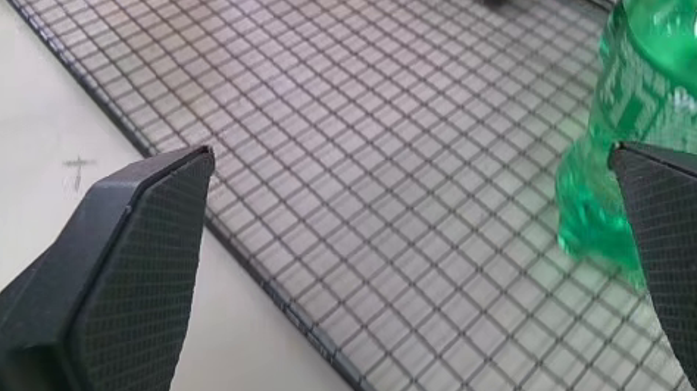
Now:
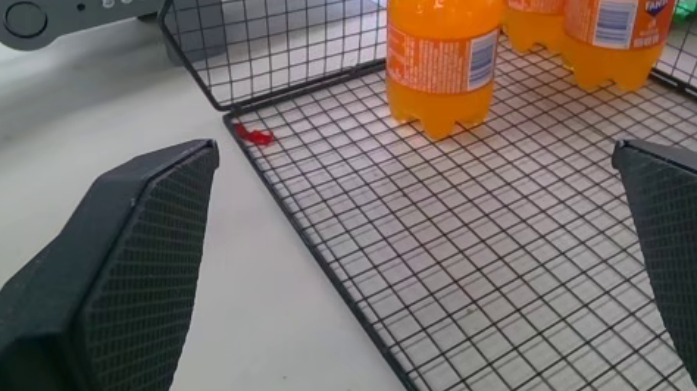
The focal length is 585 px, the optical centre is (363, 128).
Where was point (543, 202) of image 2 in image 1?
out of view
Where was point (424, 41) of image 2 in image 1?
out of view
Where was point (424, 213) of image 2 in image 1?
out of view
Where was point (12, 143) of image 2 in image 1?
out of view
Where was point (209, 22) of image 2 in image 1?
out of view
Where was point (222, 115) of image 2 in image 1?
out of view
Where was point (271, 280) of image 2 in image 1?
out of view
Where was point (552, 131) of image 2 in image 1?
out of view
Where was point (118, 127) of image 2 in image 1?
out of view
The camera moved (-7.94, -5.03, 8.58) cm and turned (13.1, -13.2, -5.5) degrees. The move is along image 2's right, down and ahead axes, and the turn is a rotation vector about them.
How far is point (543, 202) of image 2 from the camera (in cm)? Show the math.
Match in image 1: out of view, so can't triangulate
Estimated depth ≈ 29.1 cm
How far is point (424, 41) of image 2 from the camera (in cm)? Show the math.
Match in image 1: out of view, so can't triangulate
Estimated depth ≈ 29.7 cm
